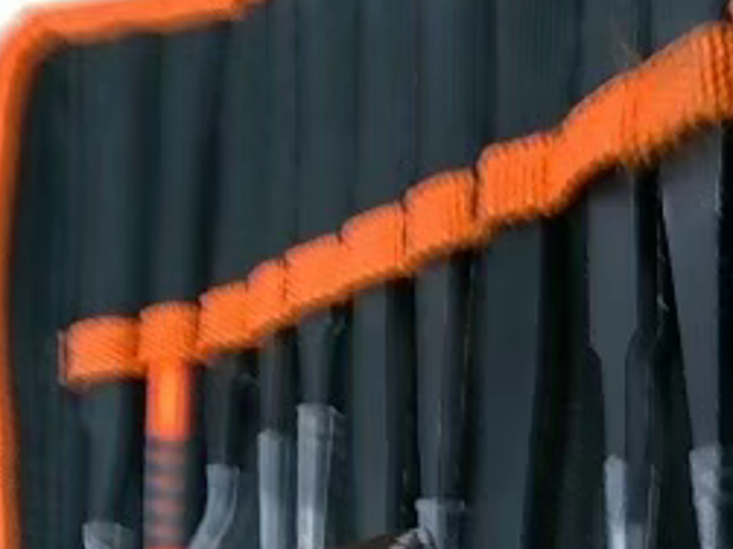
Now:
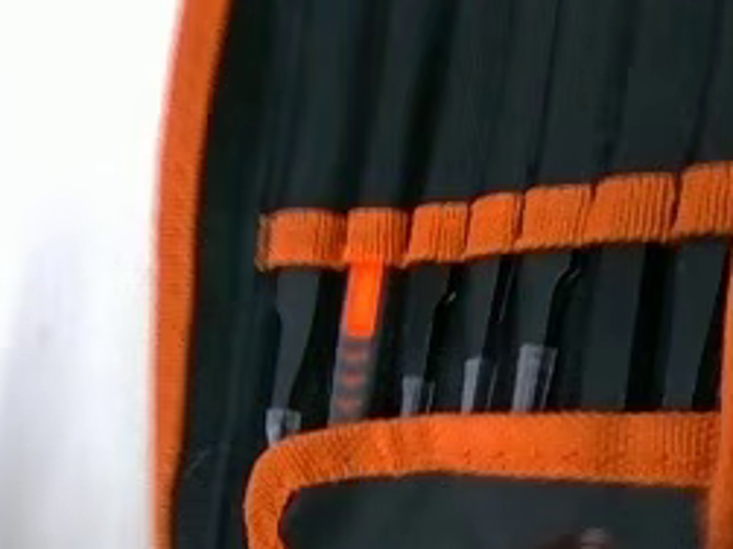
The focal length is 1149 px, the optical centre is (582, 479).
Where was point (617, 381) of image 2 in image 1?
moved
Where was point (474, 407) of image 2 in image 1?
moved
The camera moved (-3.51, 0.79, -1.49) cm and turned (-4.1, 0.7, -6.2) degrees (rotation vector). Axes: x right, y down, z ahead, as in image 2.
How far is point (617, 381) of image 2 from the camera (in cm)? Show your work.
Match in image 1: it moved, so can't triangulate
Depth by eye ≈ 15.7 cm
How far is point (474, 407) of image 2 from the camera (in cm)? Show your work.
Match in image 1: it moved, so can't triangulate
Depth by eye ≈ 18.0 cm
